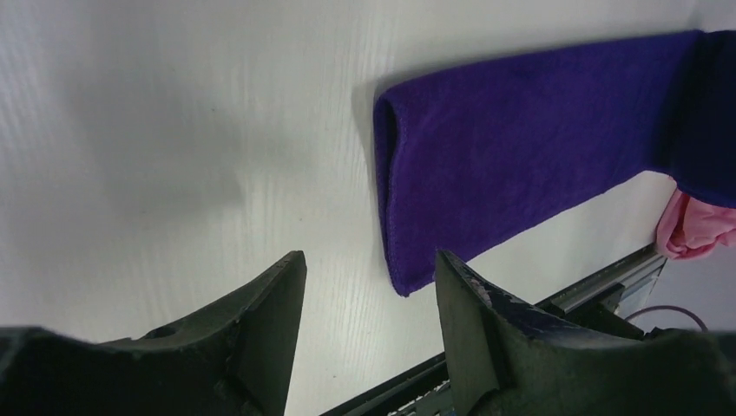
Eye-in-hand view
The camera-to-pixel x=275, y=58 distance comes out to 15.0cm.
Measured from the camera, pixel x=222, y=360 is 6.4cm away.
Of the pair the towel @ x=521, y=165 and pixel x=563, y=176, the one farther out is pixel x=563, y=176.
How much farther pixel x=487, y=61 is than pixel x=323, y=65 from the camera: 5.4cm.
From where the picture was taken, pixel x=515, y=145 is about 26.3cm away.
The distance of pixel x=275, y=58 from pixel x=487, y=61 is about 12.7cm.
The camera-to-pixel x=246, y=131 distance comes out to 15.5cm.
